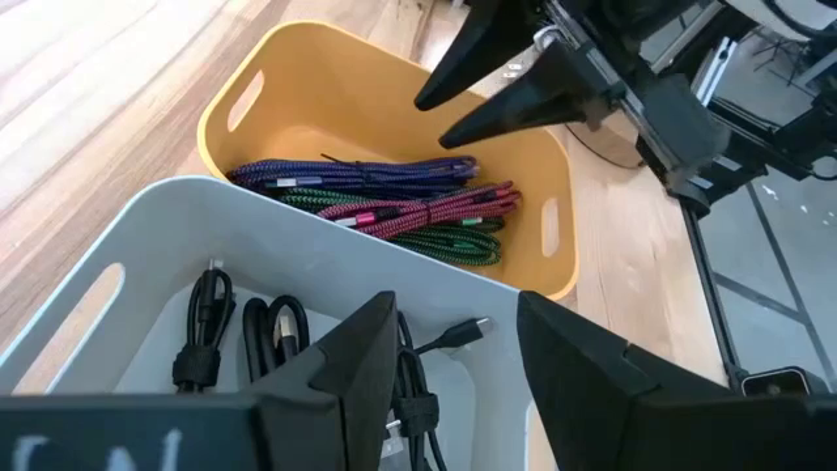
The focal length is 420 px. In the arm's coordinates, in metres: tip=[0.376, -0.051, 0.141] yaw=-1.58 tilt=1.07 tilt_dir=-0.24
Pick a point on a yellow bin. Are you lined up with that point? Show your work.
Yellow bin: at (315, 97)
Going straight down, the gripper lands at: (332, 443)
Error right in the image ≈ -0.052 m
Error up in the image ≈ 0.210 m
Image right, in the arm's axes = (cos(yaw), sin(yaw)) = (cos(-1.58), sin(-1.58)) = (-0.009, -1.000)
Image up, in the arm's axes = (-sin(yaw), cos(yaw)) = (1.000, -0.009)
Move = error right × image right + error up × image up = -0.052 × (-0.009, -1.000) + 0.210 × (1.000, -0.009) = (0.210, 0.050) m
Target = tip + move = (0.376, -0.051) + (0.210, 0.050) = (0.586, -0.001) m
Length of the move = √(0.210² + 0.050²) = 0.216 m
Lined up (within 0.02 m)? 0.216 ≥ 0.02, so no
